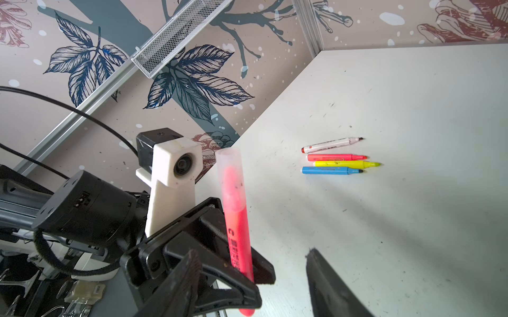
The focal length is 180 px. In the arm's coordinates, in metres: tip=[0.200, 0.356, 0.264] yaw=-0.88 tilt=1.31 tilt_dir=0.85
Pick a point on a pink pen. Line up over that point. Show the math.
Pink pen: at (242, 254)
Spot straight below the gripper: (345, 314)
Gap right in the image ≈ -0.020 m
Gap up in the image ≈ 0.012 m
Image right, in the arm's axes = (cos(yaw), sin(yaw)) = (cos(-0.88), sin(-0.88)) = (0.637, -0.771)
Image up, in the arm's axes = (-sin(yaw), cos(yaw)) = (0.771, 0.637)
Move = gap right × image right + gap up × image up = -0.020 × (0.637, -0.771) + 0.012 × (0.771, 0.637) = (-0.003, 0.023) m
New position = tip + move = (0.200, 0.356) + (-0.003, 0.023) = (0.197, 0.379) m
Length of the move = √((-0.003)² + 0.023²) = 0.023 m
Already lined up (within 0.02 m)? 0.023 ≥ 0.02, so no
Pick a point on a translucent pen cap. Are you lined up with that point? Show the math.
Translucent pen cap: at (231, 185)
Spot straight below the gripper: (345, 314)
Gap right in the image ≈ -0.002 m
Gap up in the image ≈ 0.033 m
Image right, in the arm's axes = (cos(yaw), sin(yaw)) = (cos(-0.88), sin(-0.88)) = (0.637, -0.771)
Image up, in the arm's axes = (-sin(yaw), cos(yaw)) = (0.771, 0.637)
Move = gap right × image right + gap up × image up = -0.002 × (0.637, -0.771) + 0.033 × (0.771, 0.637) = (0.024, 0.023) m
New position = tip + move = (0.200, 0.356) + (0.024, 0.023) = (0.224, 0.379) m
Length of the move = √(0.024² + 0.023²) = 0.033 m
Lined up (within 0.02 m)? 0.033 ≥ 0.02, so no
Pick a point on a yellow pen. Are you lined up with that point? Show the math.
Yellow pen: at (353, 164)
Spot straight below the gripper: (345, 314)
Gap right in the image ≈ 0.094 m
Gap up in the image ≈ 0.205 m
Image right, in the arm's axes = (cos(yaw), sin(yaw)) = (cos(-0.88), sin(-0.88)) = (0.637, -0.771)
Image up, in the arm's axes = (-sin(yaw), cos(yaw)) = (0.771, 0.637)
Move = gap right × image right + gap up × image up = 0.094 × (0.637, -0.771) + 0.205 × (0.771, 0.637) = (0.218, 0.058) m
New position = tip + move = (0.200, 0.356) + (0.218, 0.058) = (0.418, 0.414) m
Length of the move = √(0.218² + 0.058²) = 0.226 m
Lined up (within 0.02 m)? 0.226 ≥ 0.02, so no
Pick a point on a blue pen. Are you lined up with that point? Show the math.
Blue pen: at (336, 171)
Spot straight below the gripper: (345, 314)
Gap right in the image ≈ 0.061 m, ignoring height (the point only appears left of the landing spot because of the viewpoint)
Gap up in the image ≈ 0.204 m
Image right, in the arm's axes = (cos(yaw), sin(yaw)) = (cos(-0.88), sin(-0.88)) = (0.637, -0.771)
Image up, in the arm's axes = (-sin(yaw), cos(yaw)) = (0.771, 0.637)
Move = gap right × image right + gap up × image up = 0.061 × (0.637, -0.771) + 0.204 × (0.771, 0.637) = (0.196, 0.083) m
New position = tip + move = (0.200, 0.356) + (0.196, 0.083) = (0.396, 0.439) m
Length of the move = √(0.196² + 0.083²) = 0.213 m
Lined up (within 0.02 m)? 0.213 ≥ 0.02, so no
